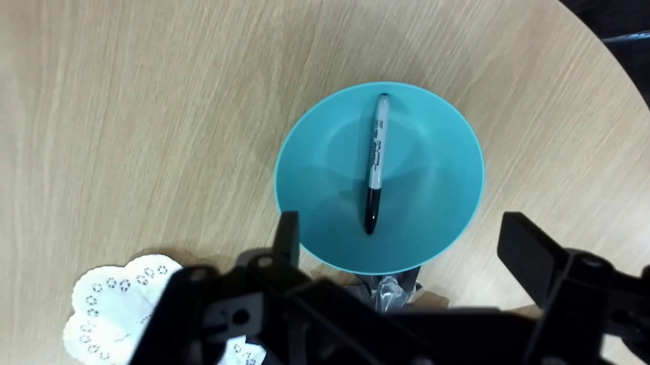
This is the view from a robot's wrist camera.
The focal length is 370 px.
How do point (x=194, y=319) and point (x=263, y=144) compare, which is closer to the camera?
point (x=194, y=319)
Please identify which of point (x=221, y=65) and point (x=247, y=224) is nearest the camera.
point (x=221, y=65)
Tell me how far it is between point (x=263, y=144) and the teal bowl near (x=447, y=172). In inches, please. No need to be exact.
7 inches
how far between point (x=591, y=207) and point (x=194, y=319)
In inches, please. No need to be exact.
17 inches
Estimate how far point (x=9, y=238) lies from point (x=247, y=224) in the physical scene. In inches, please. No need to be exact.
10 inches
